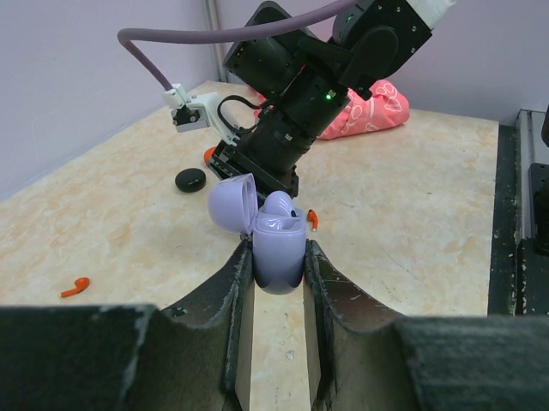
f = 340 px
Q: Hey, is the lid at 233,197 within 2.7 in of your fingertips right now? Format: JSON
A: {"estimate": true}
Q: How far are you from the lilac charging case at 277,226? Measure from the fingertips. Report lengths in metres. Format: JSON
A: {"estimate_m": 0.023}
